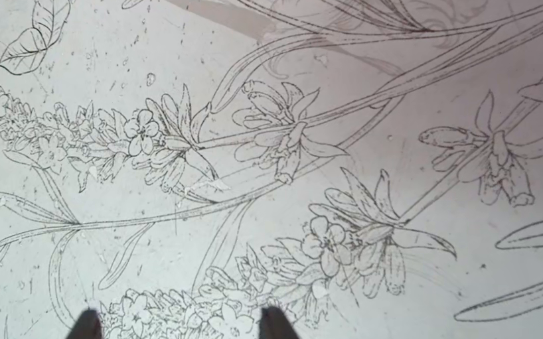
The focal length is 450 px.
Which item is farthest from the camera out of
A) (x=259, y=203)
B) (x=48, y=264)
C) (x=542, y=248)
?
(x=48, y=264)

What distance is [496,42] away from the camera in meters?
0.188

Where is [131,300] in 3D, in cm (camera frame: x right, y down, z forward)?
(-7.3, 6.1, 23.3)

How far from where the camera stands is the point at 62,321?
24.4 cm

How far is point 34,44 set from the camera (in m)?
0.242

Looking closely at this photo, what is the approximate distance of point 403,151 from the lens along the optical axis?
19.8 cm

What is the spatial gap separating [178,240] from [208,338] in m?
0.043

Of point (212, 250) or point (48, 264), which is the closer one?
point (212, 250)

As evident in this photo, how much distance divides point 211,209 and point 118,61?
3.52 inches

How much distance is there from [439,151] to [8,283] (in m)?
0.236

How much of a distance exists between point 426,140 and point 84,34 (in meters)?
0.179

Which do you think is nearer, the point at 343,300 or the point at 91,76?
the point at 343,300

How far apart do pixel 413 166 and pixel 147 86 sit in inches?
5.05

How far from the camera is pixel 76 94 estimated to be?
23.6cm

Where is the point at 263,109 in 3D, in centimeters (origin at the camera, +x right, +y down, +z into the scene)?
(-0.5, -2.7, 21.1)

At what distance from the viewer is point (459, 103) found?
192 mm

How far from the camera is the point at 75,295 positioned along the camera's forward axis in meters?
0.242

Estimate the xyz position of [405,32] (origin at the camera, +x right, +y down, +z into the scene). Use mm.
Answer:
(54, -54, 195)

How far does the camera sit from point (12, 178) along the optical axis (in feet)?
0.820

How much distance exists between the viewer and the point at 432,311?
0.200 metres

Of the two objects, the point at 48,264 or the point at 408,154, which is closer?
the point at 408,154

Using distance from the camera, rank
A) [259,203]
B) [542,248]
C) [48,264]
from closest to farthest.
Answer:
1. [542,248]
2. [259,203]
3. [48,264]

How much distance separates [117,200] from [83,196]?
0.022m
